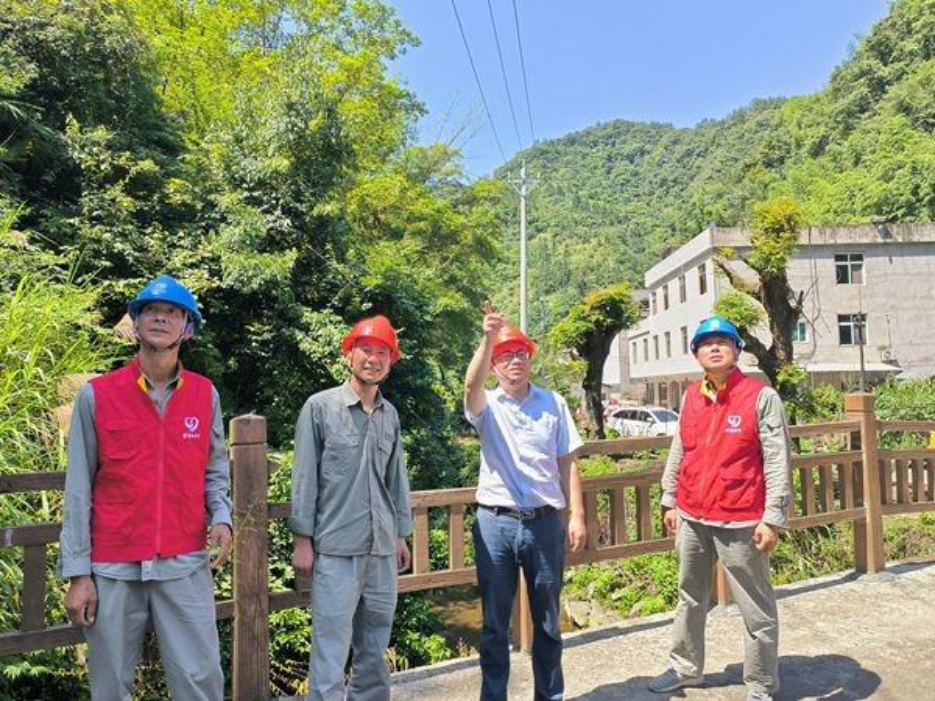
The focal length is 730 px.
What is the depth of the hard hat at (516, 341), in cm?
345.0
